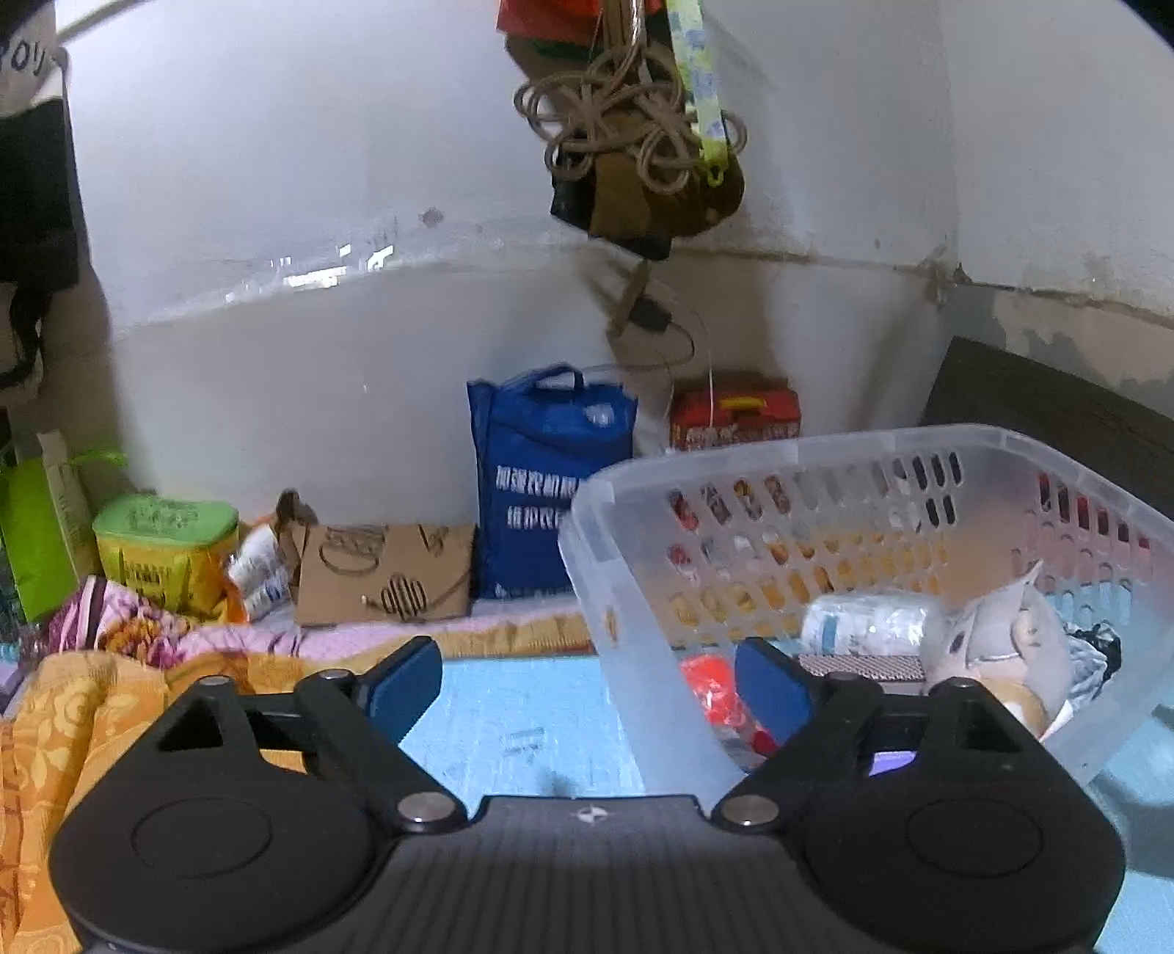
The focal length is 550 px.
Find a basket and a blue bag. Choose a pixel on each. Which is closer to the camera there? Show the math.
Basket: pixel (844, 451), depth ≈ 24.3 cm
Blue bag: pixel (547, 477), depth ≈ 79.8 cm
Compare the depths: 24.3 < 79.8
Closer: basket
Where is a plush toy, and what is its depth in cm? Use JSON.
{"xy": [1021, 646], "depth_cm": 12.7}
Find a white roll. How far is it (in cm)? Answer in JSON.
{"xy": [874, 624], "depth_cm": 21.1}
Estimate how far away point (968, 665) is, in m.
0.136
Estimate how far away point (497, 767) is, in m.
0.233
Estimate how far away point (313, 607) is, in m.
0.785
